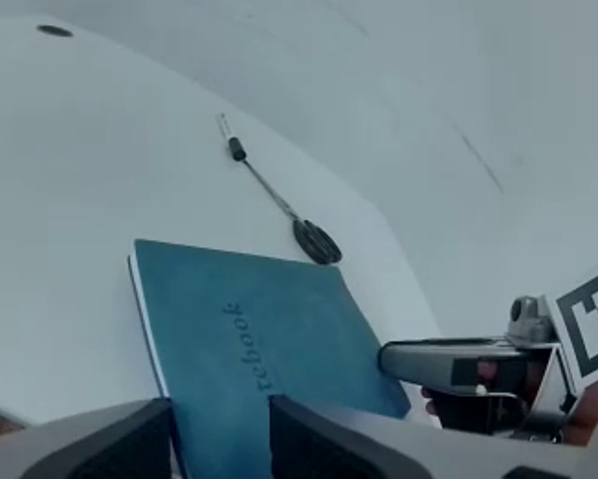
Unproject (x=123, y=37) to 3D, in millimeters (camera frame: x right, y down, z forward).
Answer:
(-427, -561, 558)

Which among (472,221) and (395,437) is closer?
(395,437)

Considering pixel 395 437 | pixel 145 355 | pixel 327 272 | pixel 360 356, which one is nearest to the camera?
pixel 395 437

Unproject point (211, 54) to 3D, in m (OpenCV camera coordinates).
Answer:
(-0.201, -0.492, 0.634)

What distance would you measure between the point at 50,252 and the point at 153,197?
104mm

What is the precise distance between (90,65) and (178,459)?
1.686 ft

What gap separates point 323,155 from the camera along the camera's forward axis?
0.83 meters

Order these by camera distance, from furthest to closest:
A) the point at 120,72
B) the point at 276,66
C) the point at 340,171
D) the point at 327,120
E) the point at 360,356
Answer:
1. the point at 340,171
2. the point at 327,120
3. the point at 276,66
4. the point at 120,72
5. the point at 360,356

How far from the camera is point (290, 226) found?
339mm

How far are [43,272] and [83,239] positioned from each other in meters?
0.04

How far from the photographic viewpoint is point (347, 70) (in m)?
0.71

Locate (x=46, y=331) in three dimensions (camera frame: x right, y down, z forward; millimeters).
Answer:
(-116, 43, 91)

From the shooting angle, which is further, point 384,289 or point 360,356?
point 384,289

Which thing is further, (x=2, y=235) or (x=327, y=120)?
(x=327, y=120)

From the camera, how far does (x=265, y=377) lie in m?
0.14

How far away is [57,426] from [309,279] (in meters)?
0.20

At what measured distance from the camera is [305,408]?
97mm

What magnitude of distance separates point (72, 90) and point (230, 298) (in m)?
0.32

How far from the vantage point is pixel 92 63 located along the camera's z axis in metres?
0.32

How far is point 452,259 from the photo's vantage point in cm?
112.3

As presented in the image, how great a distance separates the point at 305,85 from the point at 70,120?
0.64 meters

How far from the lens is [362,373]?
0.20 meters

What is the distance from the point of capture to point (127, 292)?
0.449 feet
